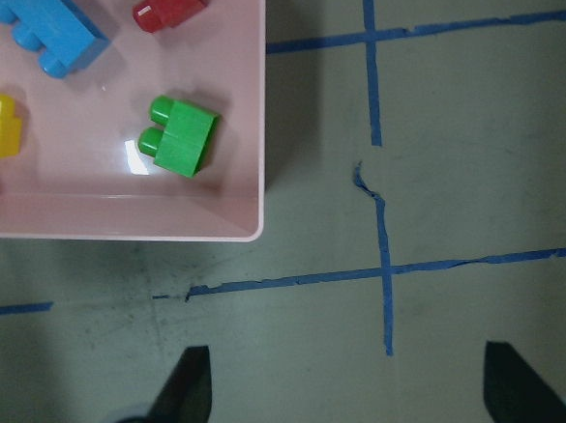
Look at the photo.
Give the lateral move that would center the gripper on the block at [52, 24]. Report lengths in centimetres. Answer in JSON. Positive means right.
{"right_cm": -23.4}
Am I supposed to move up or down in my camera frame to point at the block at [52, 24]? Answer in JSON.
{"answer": "up"}
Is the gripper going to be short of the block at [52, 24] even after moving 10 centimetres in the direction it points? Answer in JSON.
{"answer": true}
